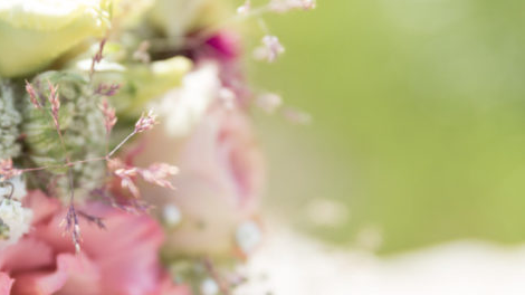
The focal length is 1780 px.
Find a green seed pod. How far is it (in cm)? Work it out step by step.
Location: (64, 134)
Edge pixels: (57, 73), (67, 198)
Apparent size = √((67 − 57)² + (198 − 73)²) = 125 px
True size ≈ 3.1 cm
Depth = focal length × true size ÷ apparent size = 1780 × 3.1 ÷ 125 = 44.1 cm
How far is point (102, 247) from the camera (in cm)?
46.2
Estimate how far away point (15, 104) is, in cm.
44.1
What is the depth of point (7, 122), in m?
0.431
